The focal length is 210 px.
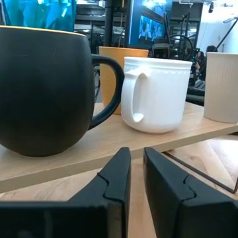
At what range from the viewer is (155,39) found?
55.31 inches

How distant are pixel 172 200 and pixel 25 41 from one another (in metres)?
0.140

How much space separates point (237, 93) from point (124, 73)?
18.9cm

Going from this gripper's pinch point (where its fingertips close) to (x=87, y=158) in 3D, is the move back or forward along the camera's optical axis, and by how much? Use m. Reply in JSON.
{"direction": "forward", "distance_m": 0.085}

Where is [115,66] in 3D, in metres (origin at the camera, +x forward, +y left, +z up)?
(0.217, 0.004, 0.053)

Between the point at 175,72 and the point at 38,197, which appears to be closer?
the point at 175,72

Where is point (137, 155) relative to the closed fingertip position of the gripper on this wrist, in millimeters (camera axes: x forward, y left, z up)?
(114, -9, -18)

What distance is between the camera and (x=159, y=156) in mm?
94

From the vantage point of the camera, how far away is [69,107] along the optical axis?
0.563 feet

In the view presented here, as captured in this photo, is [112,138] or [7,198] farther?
[7,198]

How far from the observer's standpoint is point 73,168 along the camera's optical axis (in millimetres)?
183

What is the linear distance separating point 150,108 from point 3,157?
157 mm

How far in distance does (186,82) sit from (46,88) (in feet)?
0.540

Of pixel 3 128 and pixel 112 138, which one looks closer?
pixel 3 128

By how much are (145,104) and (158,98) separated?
1.6 cm

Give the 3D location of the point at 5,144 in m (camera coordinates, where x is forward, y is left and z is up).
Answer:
(0.178, 0.095, -0.021)

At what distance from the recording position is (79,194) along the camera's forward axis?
2.46 inches

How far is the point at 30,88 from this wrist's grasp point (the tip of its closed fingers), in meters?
0.096

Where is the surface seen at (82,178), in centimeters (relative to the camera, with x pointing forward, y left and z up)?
(42.8, 7.4, -11.9)

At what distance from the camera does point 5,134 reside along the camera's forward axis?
0.168 meters

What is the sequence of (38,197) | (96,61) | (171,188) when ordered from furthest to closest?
1. (38,197)
2. (96,61)
3. (171,188)

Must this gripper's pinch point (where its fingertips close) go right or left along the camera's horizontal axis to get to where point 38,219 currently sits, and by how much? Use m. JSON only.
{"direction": "left", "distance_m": 0.023}

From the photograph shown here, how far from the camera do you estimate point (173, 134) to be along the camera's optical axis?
0.909 ft

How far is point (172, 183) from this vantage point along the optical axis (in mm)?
68

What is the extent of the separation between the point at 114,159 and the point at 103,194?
0.028 metres

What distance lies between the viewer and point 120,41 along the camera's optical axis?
1.185 metres

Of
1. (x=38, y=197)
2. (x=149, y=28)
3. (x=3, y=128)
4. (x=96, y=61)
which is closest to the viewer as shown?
(x=3, y=128)
